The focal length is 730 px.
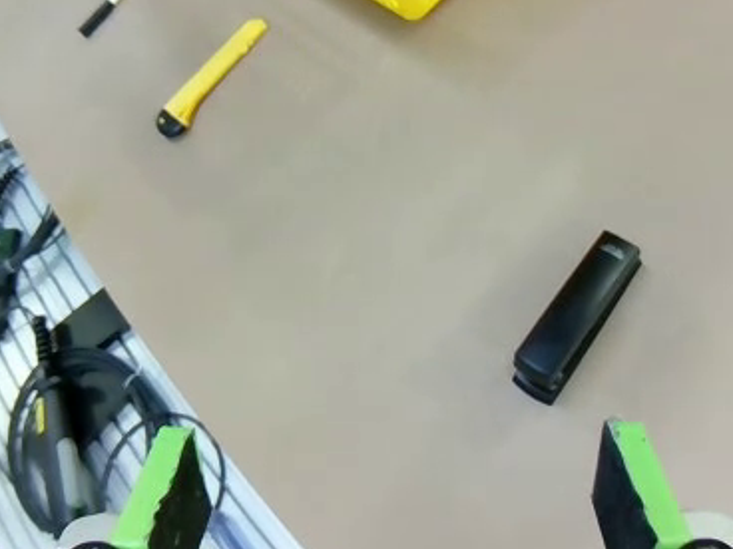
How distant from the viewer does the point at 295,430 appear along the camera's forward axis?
1.844ft

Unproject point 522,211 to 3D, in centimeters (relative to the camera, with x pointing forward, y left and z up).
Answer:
(53.0, -11.6, 4.6)

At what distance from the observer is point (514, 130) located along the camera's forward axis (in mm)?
552

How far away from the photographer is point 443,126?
582 mm

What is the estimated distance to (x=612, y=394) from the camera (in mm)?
464

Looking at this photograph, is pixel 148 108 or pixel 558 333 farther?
pixel 148 108

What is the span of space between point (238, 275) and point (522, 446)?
0.951 feet

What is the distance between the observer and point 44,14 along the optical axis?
91.1 cm

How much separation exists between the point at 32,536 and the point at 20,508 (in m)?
0.033

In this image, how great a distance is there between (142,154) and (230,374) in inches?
10.88

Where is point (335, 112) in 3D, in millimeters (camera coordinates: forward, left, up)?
(635, 28, 144)

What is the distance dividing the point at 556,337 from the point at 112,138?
548 mm

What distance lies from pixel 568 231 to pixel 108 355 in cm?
42.5

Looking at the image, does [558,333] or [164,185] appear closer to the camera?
[558,333]

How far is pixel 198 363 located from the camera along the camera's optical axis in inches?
24.40

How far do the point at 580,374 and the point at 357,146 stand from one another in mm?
272

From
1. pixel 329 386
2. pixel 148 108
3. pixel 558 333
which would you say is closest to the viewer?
pixel 558 333

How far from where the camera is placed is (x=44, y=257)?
0.748 metres

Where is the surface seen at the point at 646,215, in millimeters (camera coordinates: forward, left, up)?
(486, -197, 40)

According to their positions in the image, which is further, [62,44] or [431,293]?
[62,44]

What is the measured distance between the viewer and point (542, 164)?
0.533m

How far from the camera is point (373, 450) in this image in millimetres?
530

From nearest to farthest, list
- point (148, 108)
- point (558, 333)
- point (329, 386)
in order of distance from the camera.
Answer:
1. point (558, 333)
2. point (329, 386)
3. point (148, 108)
